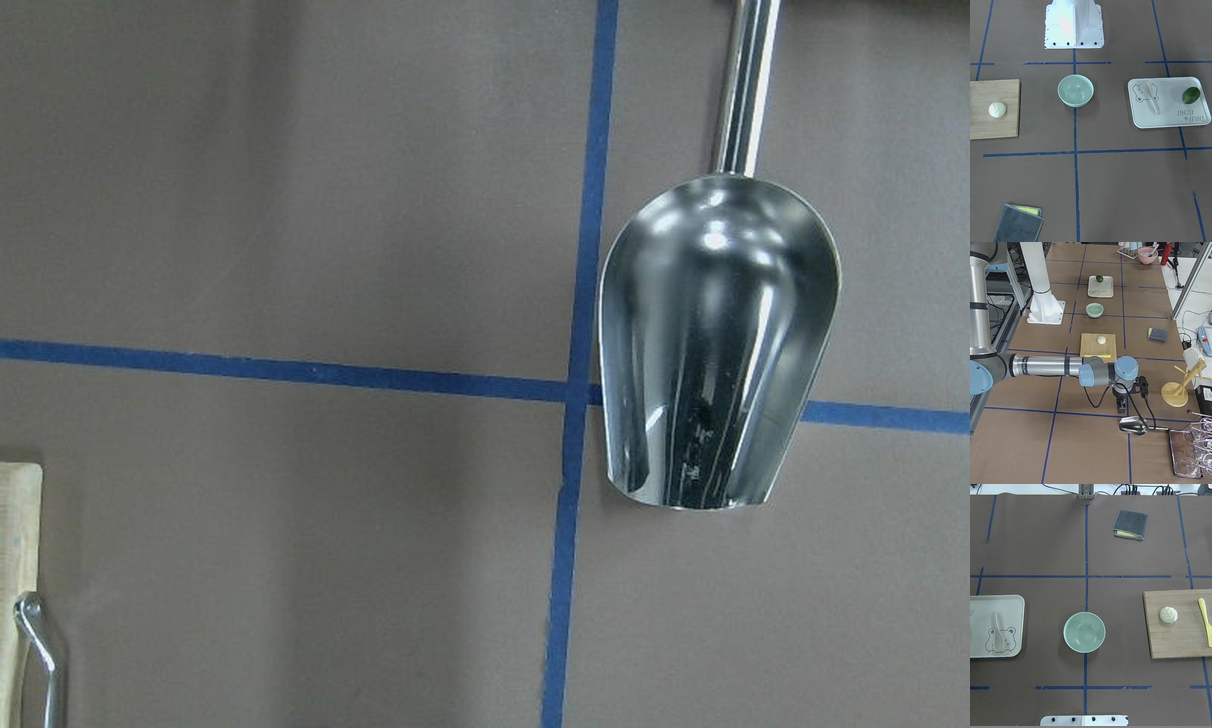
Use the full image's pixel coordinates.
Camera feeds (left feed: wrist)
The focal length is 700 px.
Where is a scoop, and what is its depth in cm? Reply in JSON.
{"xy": [720, 342], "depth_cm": 29.6}
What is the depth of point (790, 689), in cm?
32.3
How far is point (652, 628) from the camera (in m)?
0.328
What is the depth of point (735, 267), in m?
0.290
